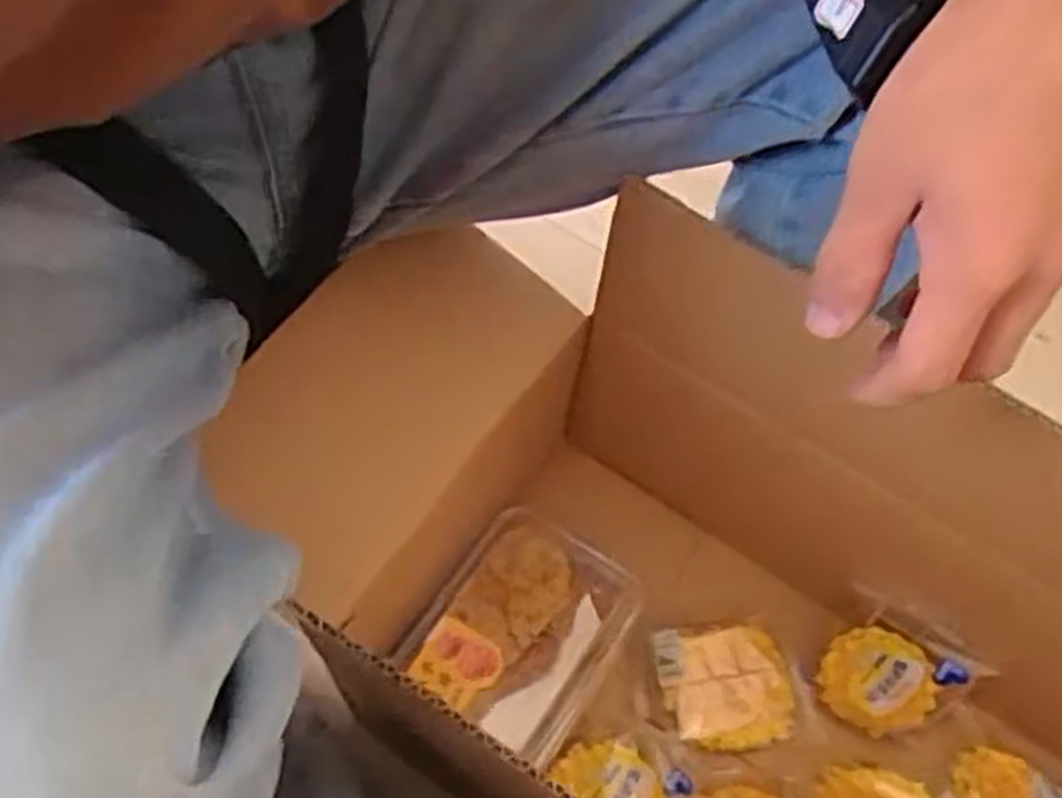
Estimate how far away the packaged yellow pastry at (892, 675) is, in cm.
67.2
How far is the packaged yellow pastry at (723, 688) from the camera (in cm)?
68.8
